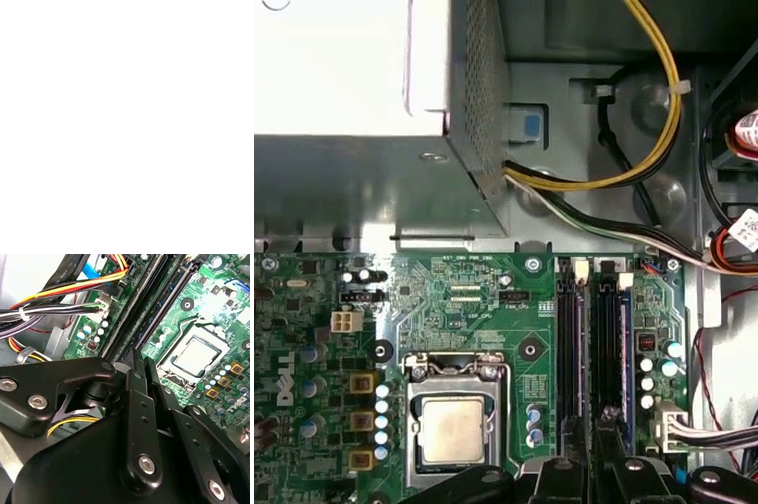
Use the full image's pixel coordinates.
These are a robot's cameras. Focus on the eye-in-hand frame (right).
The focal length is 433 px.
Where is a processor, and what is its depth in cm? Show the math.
Pixel: (452, 429)
Edges: (451, 396), (451, 464)
Apparent span = 464 - 396 = 68 px
Real span ≈ 3.3 cm
Distance from the camera = focal length * real span / apparent span = 433 * 3.3 / 68 = 21.0 cm
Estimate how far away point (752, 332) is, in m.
0.242
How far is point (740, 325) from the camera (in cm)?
24.2
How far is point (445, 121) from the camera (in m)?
0.082
